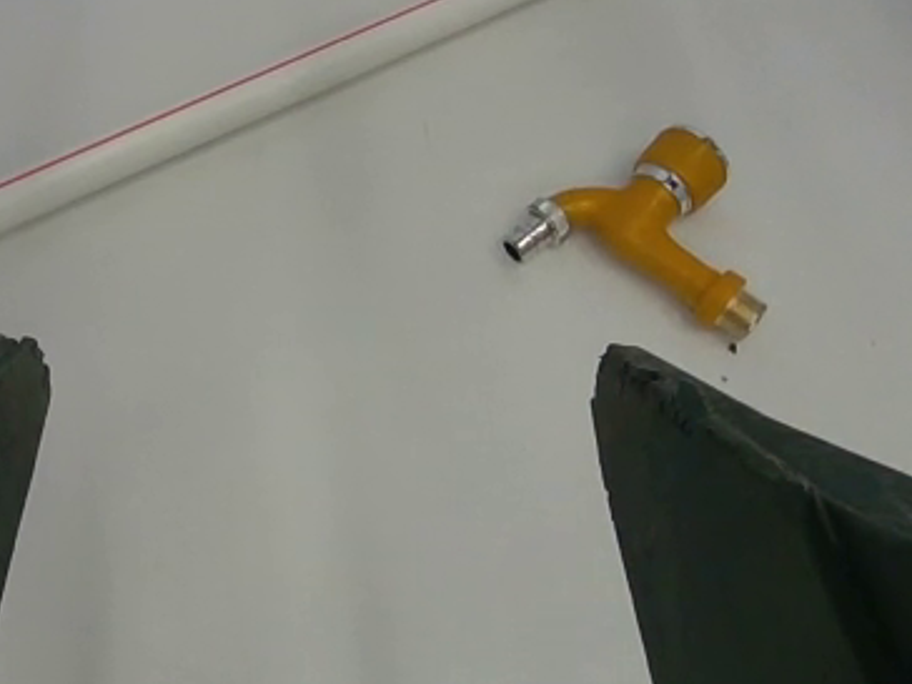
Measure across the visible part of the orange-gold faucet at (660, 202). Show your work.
True span ~ 7.1 cm
Opposite edges: (637, 268), (687, 129)
Span in the image = sqrt((687 - 637)**2 + (268 - 129)**2) = 148 px
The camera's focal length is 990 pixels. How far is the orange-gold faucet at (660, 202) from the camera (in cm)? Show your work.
Distance from the camera = focal length * true span / span in the image = 990 * 7.1 / 148 = 47.5 cm
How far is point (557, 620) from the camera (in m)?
0.37
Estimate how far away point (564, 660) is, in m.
0.36
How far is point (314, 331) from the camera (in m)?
0.45
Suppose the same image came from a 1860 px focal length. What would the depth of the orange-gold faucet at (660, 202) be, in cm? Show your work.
Distance from the camera = focal length * true span / span in the image = 1860 * 7.1 / 148 = 89.2 cm
